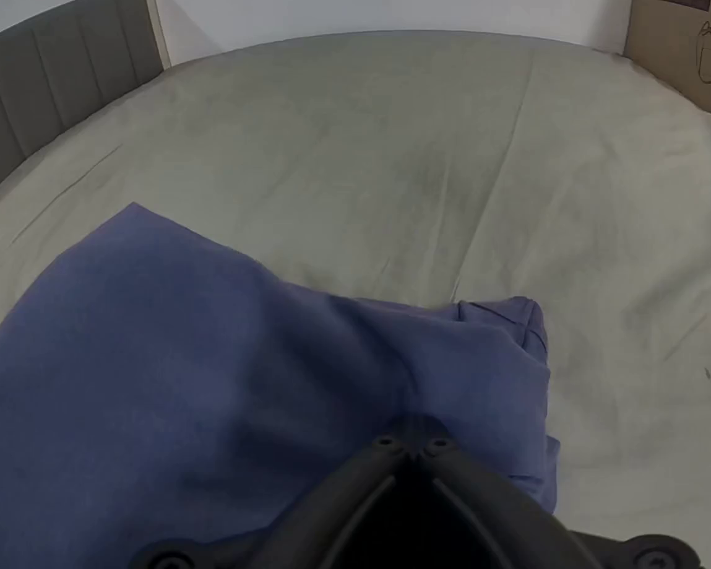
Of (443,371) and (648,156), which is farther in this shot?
(648,156)

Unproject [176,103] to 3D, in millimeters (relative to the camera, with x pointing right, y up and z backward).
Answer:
(-314, 299, -504)

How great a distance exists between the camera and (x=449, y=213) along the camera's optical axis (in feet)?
0.65

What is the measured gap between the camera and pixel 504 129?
0.27m

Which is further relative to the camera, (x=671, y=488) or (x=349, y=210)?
(x=349, y=210)

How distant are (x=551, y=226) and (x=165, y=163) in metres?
0.34

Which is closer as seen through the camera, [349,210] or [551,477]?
[551,477]

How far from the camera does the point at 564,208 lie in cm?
19.0

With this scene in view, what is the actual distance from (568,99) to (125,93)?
119.3cm

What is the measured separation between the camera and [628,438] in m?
0.10

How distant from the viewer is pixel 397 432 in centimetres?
10.4

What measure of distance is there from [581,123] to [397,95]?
0.668ft

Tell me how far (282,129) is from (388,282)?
233mm

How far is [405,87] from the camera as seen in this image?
1.240 ft

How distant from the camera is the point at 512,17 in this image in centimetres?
72.4

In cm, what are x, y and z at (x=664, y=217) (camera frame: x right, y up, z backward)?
(20.9, 4.6, -17.4)

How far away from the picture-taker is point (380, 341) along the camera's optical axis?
0.11 meters

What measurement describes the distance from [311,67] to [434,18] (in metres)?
0.55

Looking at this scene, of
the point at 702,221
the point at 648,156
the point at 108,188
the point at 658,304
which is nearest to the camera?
the point at 658,304

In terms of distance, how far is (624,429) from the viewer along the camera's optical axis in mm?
100

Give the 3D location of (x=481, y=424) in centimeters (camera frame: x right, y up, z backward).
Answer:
(3.6, -4.2, -9.5)

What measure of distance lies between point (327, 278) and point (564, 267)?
0.398ft

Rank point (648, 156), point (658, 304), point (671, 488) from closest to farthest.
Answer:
point (671, 488)
point (658, 304)
point (648, 156)
